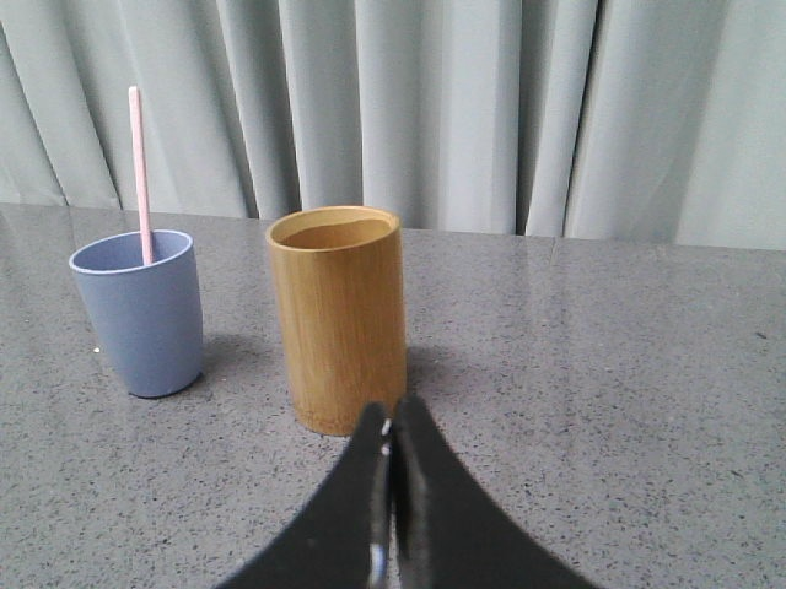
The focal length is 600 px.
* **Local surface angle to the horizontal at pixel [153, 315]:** 82 degrees
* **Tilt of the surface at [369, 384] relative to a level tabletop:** 88 degrees
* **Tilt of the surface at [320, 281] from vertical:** 0 degrees
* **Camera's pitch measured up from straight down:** 64 degrees
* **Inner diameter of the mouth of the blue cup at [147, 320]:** 74 mm
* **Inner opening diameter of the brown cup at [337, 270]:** 76 mm
